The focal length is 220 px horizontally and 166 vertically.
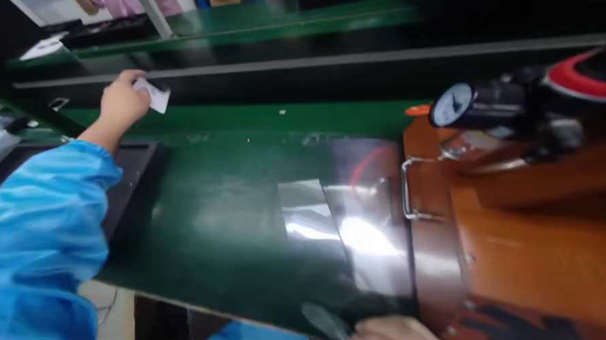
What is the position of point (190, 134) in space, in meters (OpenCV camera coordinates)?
(-0.258, -0.110, 0.451)

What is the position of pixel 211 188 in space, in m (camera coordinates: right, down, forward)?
(-0.164, 0.048, 0.373)

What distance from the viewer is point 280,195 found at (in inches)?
14.94

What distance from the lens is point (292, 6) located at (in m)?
0.85

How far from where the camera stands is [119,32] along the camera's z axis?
0.67 metres

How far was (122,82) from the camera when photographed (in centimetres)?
26.0

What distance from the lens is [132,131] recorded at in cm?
44.4

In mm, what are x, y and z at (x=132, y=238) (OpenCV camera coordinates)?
(-277, 157, 315)

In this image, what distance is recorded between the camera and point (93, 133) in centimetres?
22.1

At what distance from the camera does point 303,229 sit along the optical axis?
354 mm

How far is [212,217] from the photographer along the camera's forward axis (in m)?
0.35

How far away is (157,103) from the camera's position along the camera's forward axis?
0.34m
